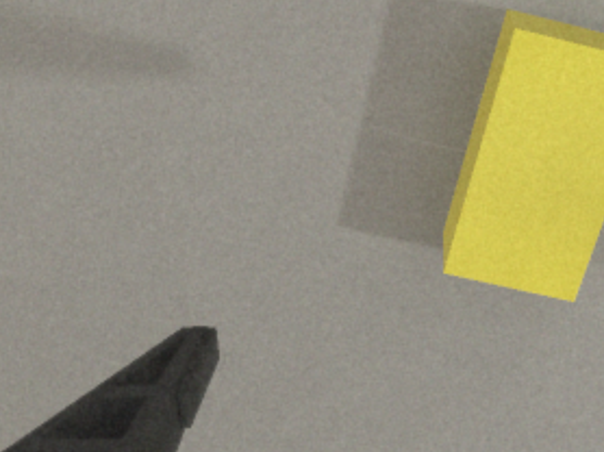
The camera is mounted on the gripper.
* **direct distance the spot at pixel (x=44, y=409)–the block at pixel (x=546, y=155):** 0.181 m
* **direct distance the spot at pixel (x=474, y=33)–the spot at pixel (x=385, y=264):** 0.074 m
* **direct distance the spot at pixel (x=237, y=307)–the spot at pixel (x=565, y=366):** 0.102 m
* **direct distance the spot at pixel (x=111, y=268)–the spot at pixel (x=431, y=177):** 0.099 m
* **closer to viewer the block at pixel (x=546, y=155) vs the spot at pixel (x=565, y=366):** the block at pixel (x=546, y=155)
